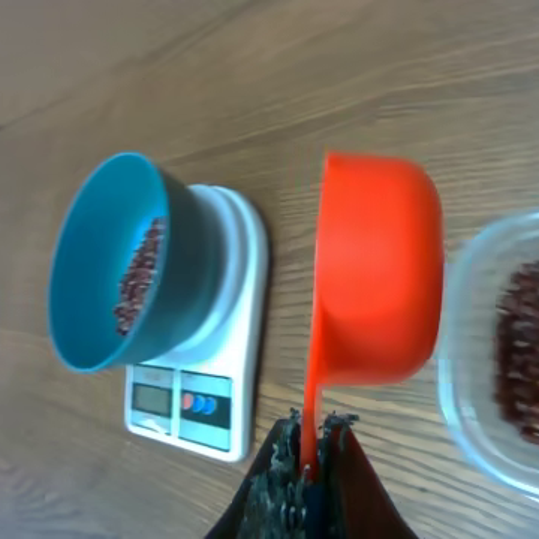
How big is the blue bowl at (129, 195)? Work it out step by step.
Real size ≈ 16.0 cm
Edges: (133, 153), (133, 363)
Size in the image = 363 - 153 = 210 px
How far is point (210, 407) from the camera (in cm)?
37.7
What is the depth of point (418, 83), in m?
0.348
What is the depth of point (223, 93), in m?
0.496
